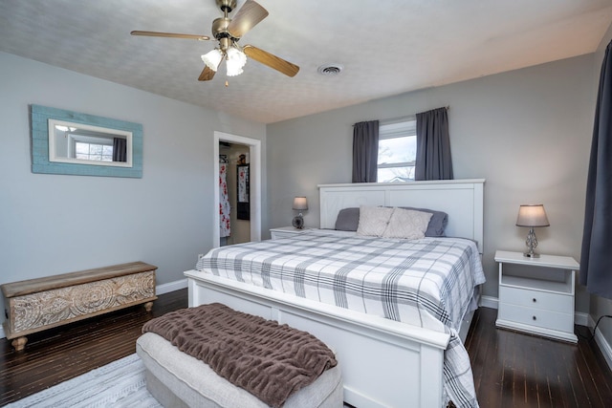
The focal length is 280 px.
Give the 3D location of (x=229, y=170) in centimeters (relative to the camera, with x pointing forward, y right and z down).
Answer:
(580, -159, -69)

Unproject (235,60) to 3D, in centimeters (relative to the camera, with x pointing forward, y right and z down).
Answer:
(180, -45, -92)

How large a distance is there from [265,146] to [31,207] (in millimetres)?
3201

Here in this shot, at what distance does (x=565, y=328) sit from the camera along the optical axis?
7.61ft

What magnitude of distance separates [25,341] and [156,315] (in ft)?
3.16

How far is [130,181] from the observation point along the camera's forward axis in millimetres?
3260

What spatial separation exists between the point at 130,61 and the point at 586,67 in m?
4.20

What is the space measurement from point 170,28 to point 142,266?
7.71ft

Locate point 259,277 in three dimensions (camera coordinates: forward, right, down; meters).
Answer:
(1.99, -0.33, 0.52)

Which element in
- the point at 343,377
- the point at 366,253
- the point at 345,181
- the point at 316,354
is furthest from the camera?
the point at 345,181

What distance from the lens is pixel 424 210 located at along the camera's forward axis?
10.4ft

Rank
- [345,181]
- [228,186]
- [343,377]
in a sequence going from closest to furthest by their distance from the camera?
[343,377] < [345,181] < [228,186]

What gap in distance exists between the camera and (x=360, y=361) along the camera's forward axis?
1540 millimetres

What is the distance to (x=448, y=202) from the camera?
3.16m

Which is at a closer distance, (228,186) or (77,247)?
(77,247)

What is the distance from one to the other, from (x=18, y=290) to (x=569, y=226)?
15.9ft

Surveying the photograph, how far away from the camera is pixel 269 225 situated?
5.00 m

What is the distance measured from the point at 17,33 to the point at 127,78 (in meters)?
0.90

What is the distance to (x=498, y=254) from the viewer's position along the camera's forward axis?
9.03 ft

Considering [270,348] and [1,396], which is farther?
[1,396]

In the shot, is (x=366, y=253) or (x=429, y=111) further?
(x=429, y=111)

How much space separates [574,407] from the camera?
1.58 m

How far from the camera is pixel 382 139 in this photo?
3812 mm
